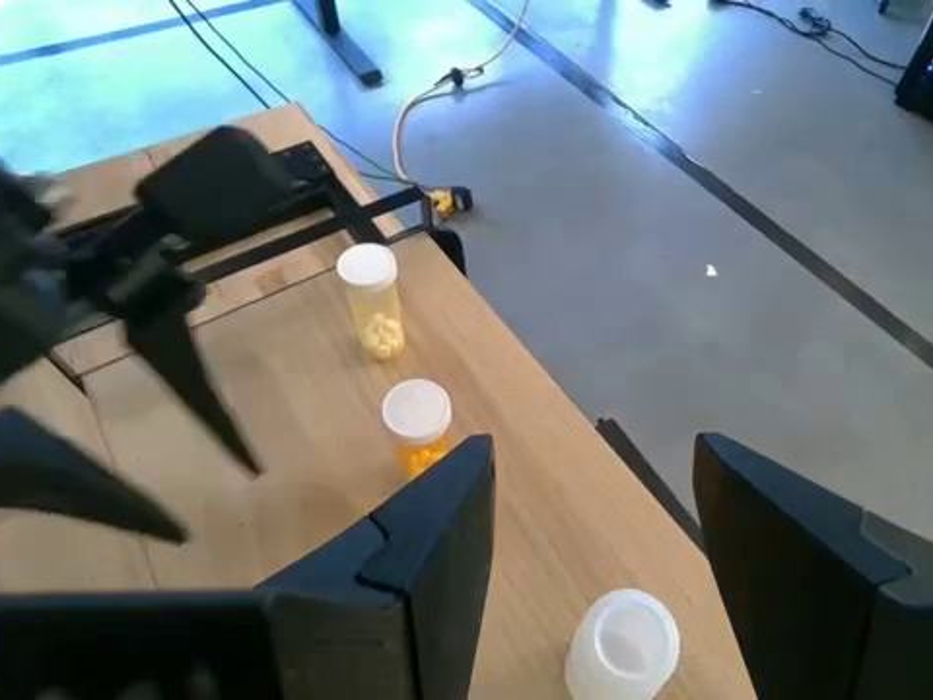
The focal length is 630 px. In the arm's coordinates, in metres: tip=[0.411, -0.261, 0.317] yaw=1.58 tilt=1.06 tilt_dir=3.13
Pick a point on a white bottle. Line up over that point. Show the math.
White bottle: at (628, 644)
Going straight down, the gripper lands at: (549, 686)
Gap right in the image: about 0.021 m
Gap up in the image: about 0.000 m
Image right, in the arm's axes = (cos(yaw), sin(yaw)) = (cos(1.58), sin(1.58)) = (-0.009, 1.000)
Image up, in the arm's axes = (-sin(yaw), cos(yaw)) = (-1.000, -0.009)
Move = gap right * image right + gap up * image up = 0.021 * (-0.009, 1.000) + 0.000 * (-1.000, -0.009) = (0.000, 0.021) m
Goal = tip + move = (0.411, -0.261) + (0.000, 0.021) = (0.411, -0.240) m
Distance to move = sqrt(0.000^2 + 0.021^2) = 0.021 m
Lined up already (within 0.02 m)? 0.021 >= 0.02, so no
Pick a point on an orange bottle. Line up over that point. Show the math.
Orange bottle: at (418, 420)
Going straight down, the gripper lands at: (549, 686)
Gap right in the image: about -0.059 m
Gap up in the image: about 0.094 m
Image right, in the arm's axes = (cos(yaw), sin(yaw)) = (cos(1.58), sin(1.58)) = (-0.009, 1.000)
Image up, in the arm's axes = (-sin(yaw), cos(yaw)) = (-1.000, -0.009)
Move = gap right * image right + gap up * image up = -0.059 * (-0.009, 1.000) + 0.094 * (-1.000, -0.009) = (-0.093, -0.060) m
Goal = tip + move = (0.411, -0.261) + (-0.093, -0.060) = (0.318, -0.321) m
Distance to move = sqrt((-0.093)^2 + (-0.060)^2) = 0.111 m
Lined up already (within 0.02 m)? 0.111 >= 0.02, so no
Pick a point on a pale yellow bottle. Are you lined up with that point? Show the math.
Pale yellow bottle: at (372, 294)
Going straight down, the gripper lands at: (549, 686)
Gap right in the image: about -0.087 m
Gap up in the image: about 0.150 m
Image right, in the arm's axes = (cos(yaw), sin(yaw)) = (cos(1.58), sin(1.58)) = (-0.009, 1.000)
Image up, in the arm's axes = (-sin(yaw), cos(yaw)) = (-1.000, -0.009)
Move = gap right * image right + gap up * image up = -0.087 * (-0.009, 1.000) + 0.150 * (-1.000, -0.009) = (-0.149, -0.088) m
Goal = tip + move = (0.411, -0.261) + (-0.149, -0.088) = (0.262, -0.349) m
Distance to move = sqrt((-0.149)^2 + (-0.088)^2) = 0.173 m
Lined up (within 0.02 m)? 0.173 >= 0.02, so no
